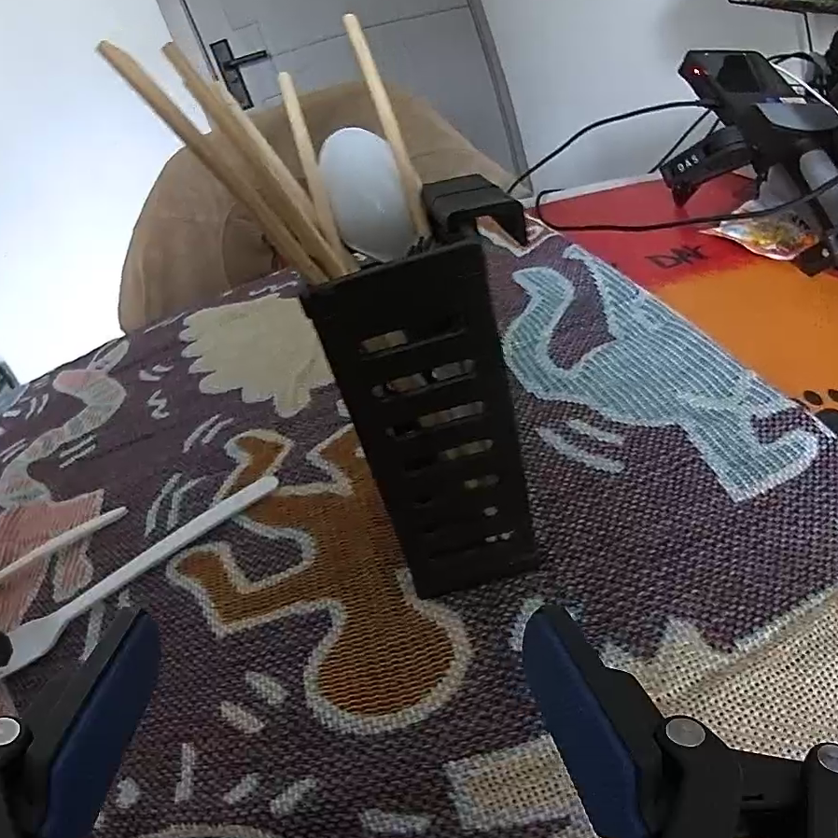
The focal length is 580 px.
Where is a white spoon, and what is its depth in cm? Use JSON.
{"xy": [38, 636], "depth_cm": 24.9}
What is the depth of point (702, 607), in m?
0.16
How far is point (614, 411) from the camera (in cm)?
23.9
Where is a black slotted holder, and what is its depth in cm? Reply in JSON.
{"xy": [406, 333], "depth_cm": 14.0}
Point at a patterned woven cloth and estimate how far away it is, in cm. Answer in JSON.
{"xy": [343, 831], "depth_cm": 14.4}
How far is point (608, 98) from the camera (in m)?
0.94
